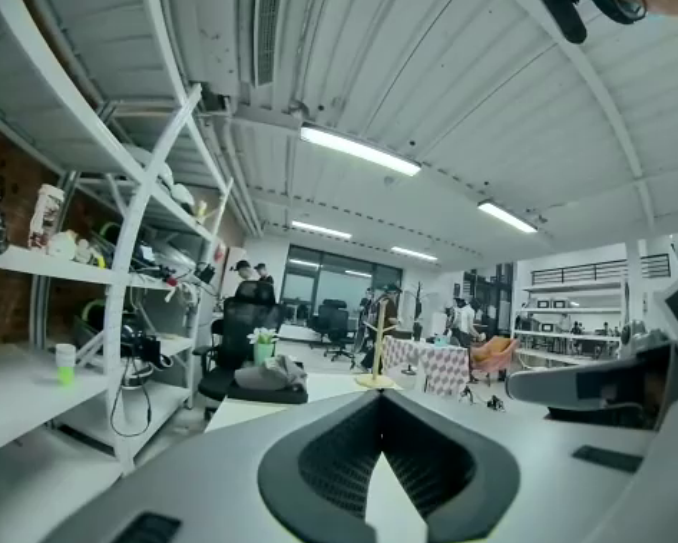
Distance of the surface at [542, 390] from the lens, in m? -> 0.11 meters
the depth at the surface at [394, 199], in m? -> 3.44 meters
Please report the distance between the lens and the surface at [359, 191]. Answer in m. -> 3.43 meters
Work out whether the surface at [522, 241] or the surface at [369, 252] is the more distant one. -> the surface at [369, 252]
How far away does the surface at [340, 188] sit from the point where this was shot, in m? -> 3.46 meters
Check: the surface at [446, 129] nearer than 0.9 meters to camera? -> no
